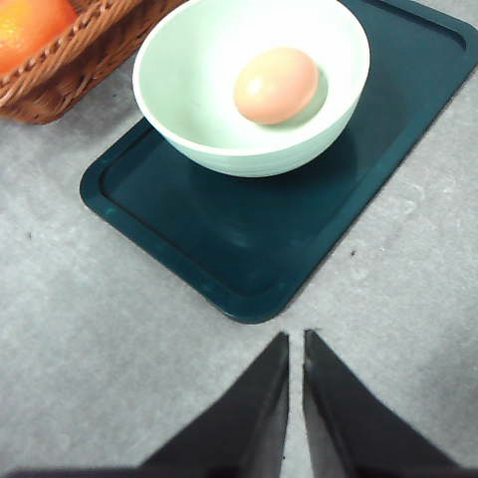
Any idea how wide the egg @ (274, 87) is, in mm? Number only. 54
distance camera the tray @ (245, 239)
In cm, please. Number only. 27.4
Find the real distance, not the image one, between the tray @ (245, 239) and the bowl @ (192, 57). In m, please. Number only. 0.123
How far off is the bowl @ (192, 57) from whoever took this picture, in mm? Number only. 289
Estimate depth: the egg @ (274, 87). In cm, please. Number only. 27.2
